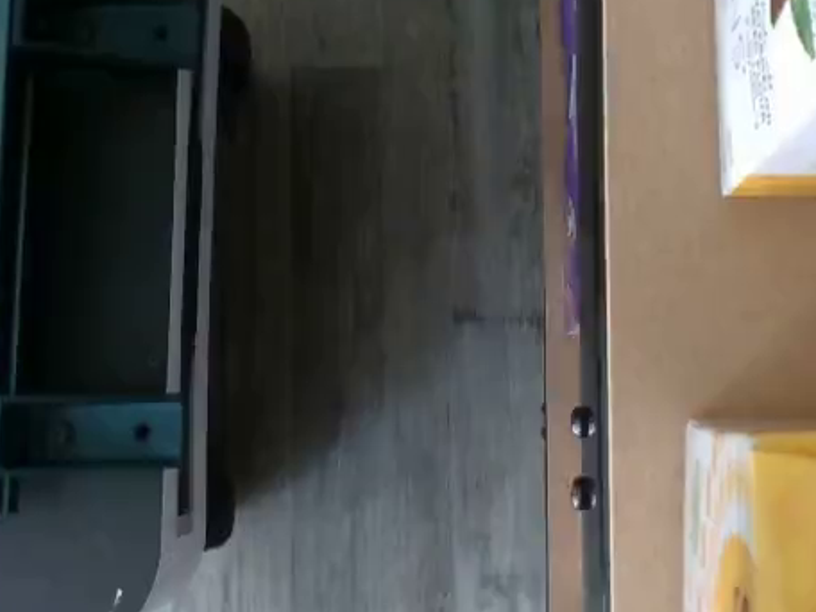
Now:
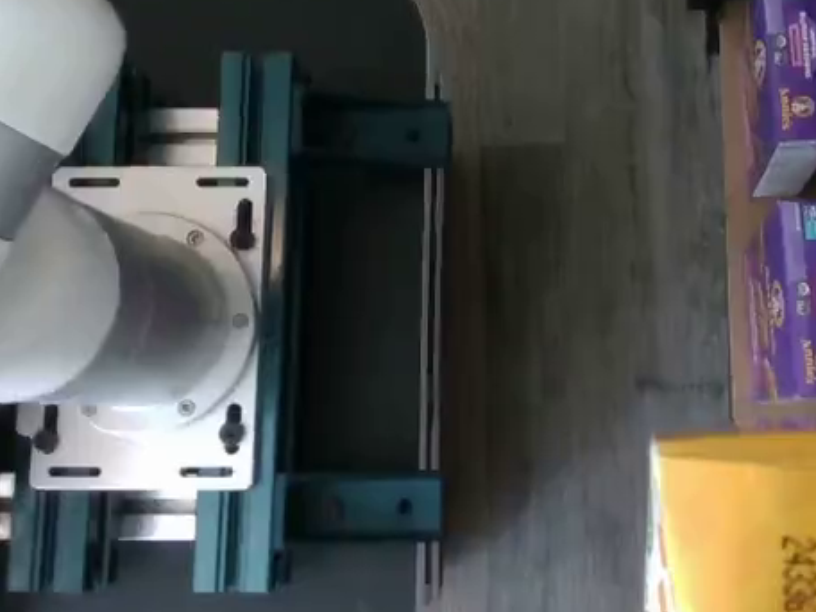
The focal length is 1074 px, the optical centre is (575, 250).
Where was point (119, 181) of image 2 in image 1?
out of view
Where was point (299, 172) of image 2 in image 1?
[23, 70]
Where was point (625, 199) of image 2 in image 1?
[445, 126]
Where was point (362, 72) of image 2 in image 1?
out of view
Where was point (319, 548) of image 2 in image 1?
[54, 478]
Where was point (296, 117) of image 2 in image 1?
[18, 7]
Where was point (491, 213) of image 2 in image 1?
[302, 139]
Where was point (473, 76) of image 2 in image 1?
out of view
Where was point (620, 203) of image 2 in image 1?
[439, 130]
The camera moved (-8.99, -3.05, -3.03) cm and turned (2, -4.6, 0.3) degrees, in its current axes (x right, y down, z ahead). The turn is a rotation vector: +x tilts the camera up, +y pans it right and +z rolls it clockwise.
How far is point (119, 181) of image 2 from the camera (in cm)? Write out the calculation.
Match in image 1: out of view, so can't triangulate
Depth: about 65.1 cm
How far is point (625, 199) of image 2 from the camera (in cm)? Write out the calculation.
Match in image 1: (445, 126)
Lens distortion: small
With the camera's turn undone = (445, 126) rotated by (-2, 4.6, -0.3) degrees = (532, 165)
Shift in x = 532 - 625 = -93 px
Pixels from centre = 532 - 575 = -43 px
Depth = (focal length * move right - pixels from centre * move ahead) / shift = (1074 * (-8.99) - (-43) * (-3.03)) / (-93) = (-9655.26 - 130.29) / (-93) = -9785.55 / (-93) = 105.2 cm
